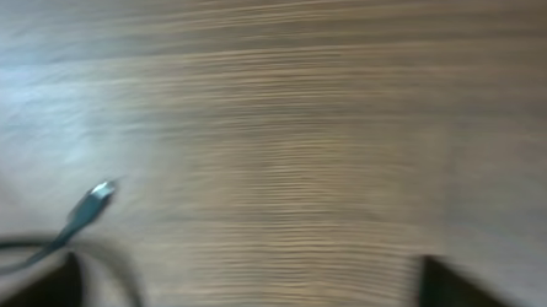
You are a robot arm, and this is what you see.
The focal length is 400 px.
<question>Work out how far the surface at (x=289, y=37) is from the camera's viewpoint. (in cm) Round it.</question>
<answer>22 cm</answer>
<question>Estimate the camera's range to the surface at (x=468, y=186). (in cm) Round it.</question>
<answer>22 cm</answer>
<question>What's the straight distance from the surface at (x=373, y=96) over to the surface at (x=291, y=73)? (in cm) Round it.</question>
<answer>5 cm</answer>
<question>How far away from the viewer does the surface at (x=337, y=259) sit? (in cm) Round it.</question>
<answer>23 cm</answer>
